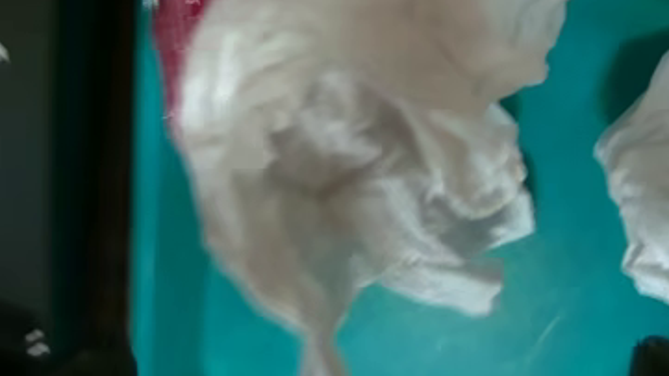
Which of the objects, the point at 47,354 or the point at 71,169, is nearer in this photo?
the point at 71,169

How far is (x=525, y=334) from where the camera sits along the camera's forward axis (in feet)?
0.512

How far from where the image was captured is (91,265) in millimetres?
189

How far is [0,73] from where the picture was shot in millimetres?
170

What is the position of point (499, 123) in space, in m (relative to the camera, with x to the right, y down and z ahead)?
(0.030, -0.012, 0.108)

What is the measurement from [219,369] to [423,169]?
0.113 metres

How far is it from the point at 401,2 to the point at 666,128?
52mm

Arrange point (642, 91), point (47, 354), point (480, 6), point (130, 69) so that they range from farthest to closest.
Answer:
point (47, 354)
point (130, 69)
point (642, 91)
point (480, 6)

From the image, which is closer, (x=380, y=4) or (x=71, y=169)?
(x=380, y=4)

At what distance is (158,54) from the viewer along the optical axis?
0.417 feet

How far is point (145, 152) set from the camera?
149 millimetres

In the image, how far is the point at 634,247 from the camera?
0.112 m

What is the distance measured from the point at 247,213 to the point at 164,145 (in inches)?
2.15

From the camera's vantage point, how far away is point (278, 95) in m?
0.099

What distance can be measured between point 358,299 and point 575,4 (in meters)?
0.093

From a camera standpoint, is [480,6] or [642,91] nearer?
[480,6]

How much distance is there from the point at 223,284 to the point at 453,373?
69 mm

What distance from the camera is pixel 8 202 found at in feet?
0.615

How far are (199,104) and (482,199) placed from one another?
0.054 meters

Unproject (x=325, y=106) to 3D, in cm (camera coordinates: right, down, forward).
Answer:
(-0.1, -1.4, 10.0)

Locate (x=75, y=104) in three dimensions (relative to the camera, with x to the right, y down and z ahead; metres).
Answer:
(-0.068, -0.022, 0.163)

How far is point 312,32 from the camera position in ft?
0.317

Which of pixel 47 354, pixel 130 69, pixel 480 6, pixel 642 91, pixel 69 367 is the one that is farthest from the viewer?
pixel 47 354
